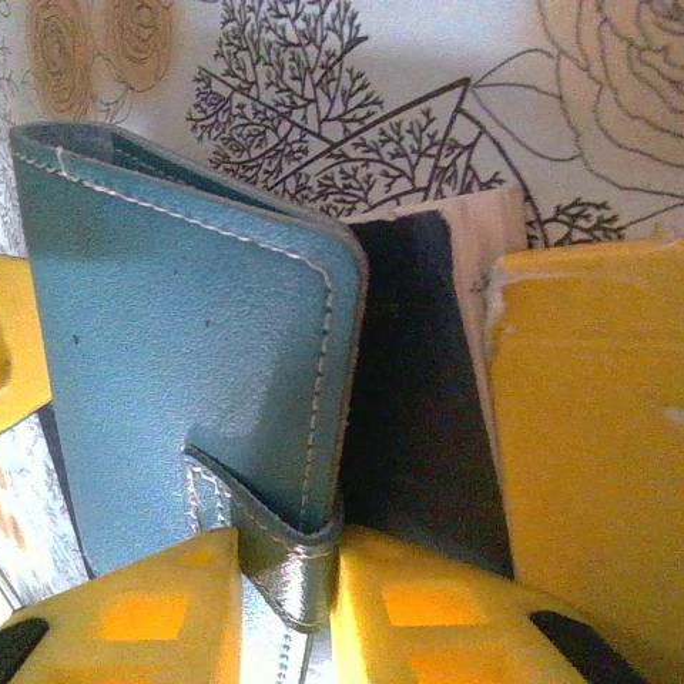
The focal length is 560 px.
Camera view: the case at pixel column 175, row 371 left or right of the gripper?
Answer:
left
My camera shows the case at pixel column 175, row 371; should I move up or down in this frame to point straight at it?
Answer:
up
The case at pixel column 175, row 371 — depth, in meters? Leave out the unit.
Answer:
0.086
